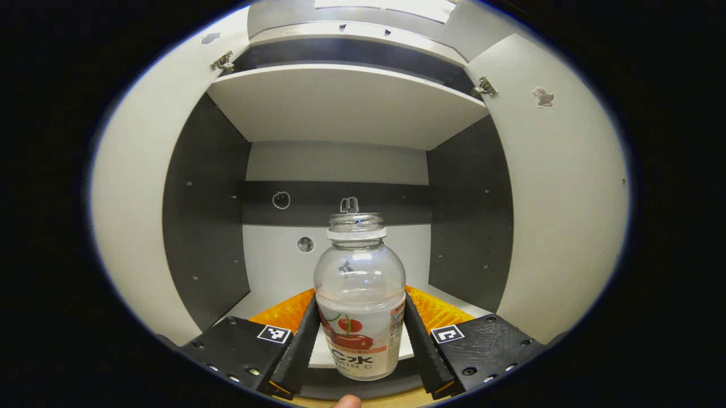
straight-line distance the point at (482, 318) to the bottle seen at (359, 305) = 7 centimetres
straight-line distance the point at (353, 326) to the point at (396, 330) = 3 centimetres
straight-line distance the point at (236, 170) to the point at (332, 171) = 22 centimetres
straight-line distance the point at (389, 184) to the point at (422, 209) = 12 centimetres
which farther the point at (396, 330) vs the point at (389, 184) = The point at (389, 184)
